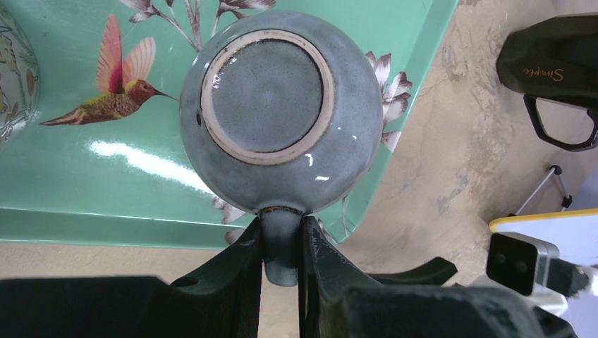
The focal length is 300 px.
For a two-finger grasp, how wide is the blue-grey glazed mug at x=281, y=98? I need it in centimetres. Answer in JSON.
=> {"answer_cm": 7.7}
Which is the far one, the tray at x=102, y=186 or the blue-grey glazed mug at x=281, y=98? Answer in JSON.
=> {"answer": "tray"}
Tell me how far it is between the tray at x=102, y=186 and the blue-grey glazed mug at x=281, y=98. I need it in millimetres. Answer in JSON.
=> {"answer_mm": 142}
